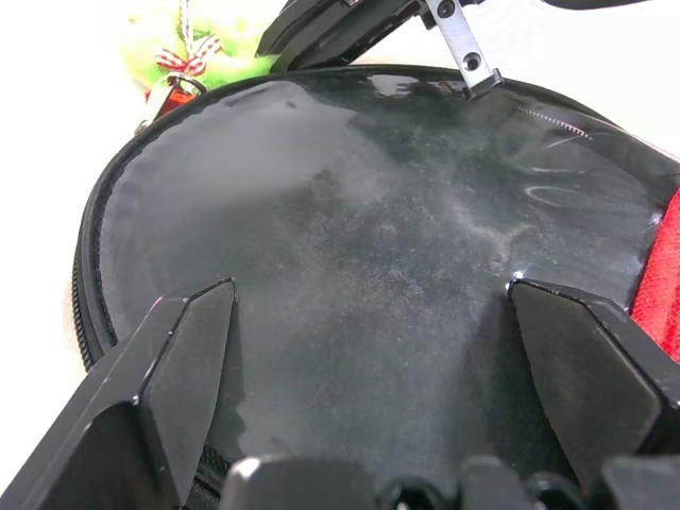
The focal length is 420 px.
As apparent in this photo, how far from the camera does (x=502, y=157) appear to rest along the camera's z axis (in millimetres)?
145

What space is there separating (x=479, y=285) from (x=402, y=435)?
4.5 cm

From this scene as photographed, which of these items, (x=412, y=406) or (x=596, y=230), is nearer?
(x=412, y=406)

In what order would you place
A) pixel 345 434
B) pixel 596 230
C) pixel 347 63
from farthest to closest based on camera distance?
pixel 347 63 > pixel 596 230 > pixel 345 434

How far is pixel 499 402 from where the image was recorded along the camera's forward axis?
0.306ft

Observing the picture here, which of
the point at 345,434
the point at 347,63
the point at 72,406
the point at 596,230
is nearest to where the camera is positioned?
the point at 72,406

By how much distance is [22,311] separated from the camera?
0.120 m

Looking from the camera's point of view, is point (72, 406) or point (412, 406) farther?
point (412, 406)

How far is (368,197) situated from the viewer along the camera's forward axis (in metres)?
0.129

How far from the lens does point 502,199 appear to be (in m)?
0.131

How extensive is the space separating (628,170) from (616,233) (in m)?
0.034

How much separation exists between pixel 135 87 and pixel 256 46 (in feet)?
0.187

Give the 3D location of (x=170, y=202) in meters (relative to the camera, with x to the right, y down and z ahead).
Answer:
(-0.049, -0.016, 0.121)

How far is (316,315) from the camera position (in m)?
0.104

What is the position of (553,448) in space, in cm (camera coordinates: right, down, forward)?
(4.5, 4.0, 8.7)

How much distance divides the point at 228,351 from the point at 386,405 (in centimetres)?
3.8

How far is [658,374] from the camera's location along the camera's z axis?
0.061 meters

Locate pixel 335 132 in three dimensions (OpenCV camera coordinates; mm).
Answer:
(-2, -44, 145)

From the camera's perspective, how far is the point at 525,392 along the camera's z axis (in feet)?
0.308

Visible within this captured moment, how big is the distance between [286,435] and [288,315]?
0.093ft

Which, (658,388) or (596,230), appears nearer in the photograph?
(658,388)

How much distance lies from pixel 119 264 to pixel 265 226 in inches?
1.54

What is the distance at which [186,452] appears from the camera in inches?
2.70
